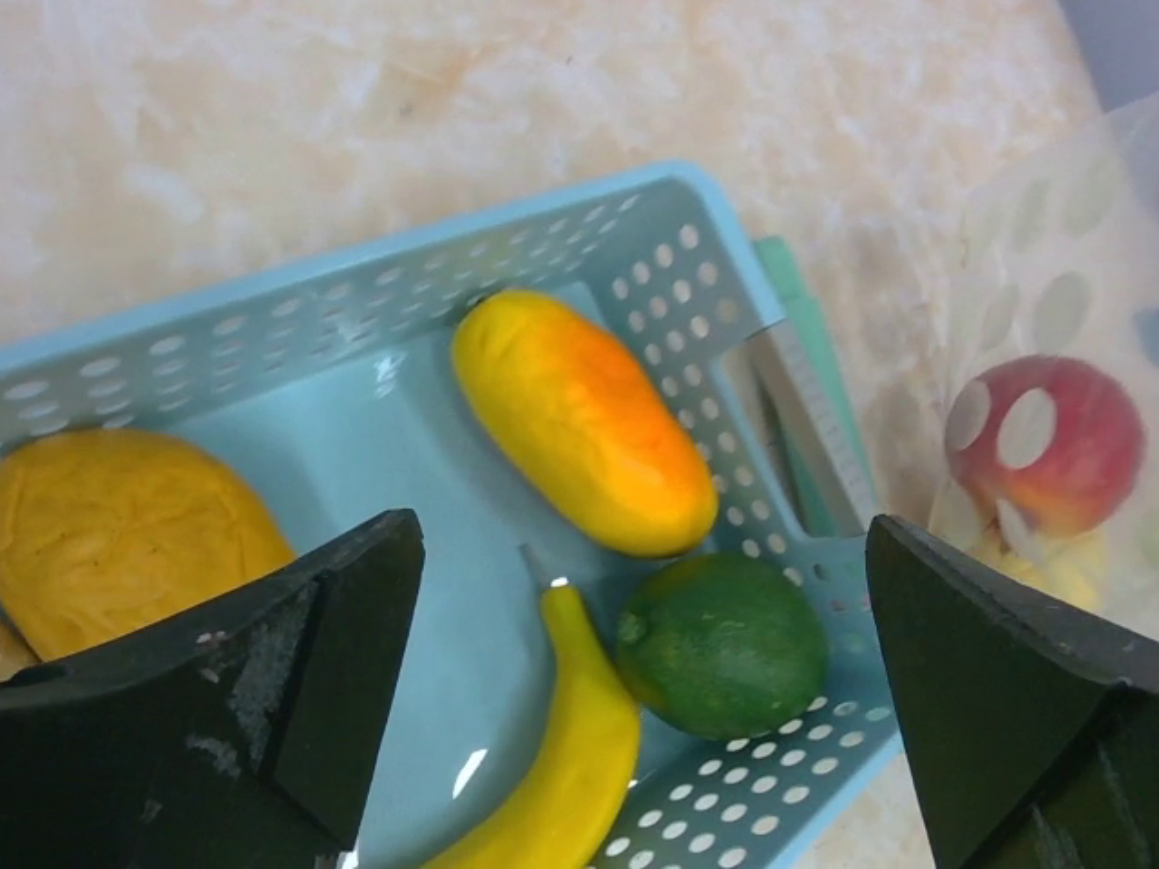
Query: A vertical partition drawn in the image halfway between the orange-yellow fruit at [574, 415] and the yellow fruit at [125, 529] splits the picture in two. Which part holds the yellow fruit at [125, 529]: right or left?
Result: Left
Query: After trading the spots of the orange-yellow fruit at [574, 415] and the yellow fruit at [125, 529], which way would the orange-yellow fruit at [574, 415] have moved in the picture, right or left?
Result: Left
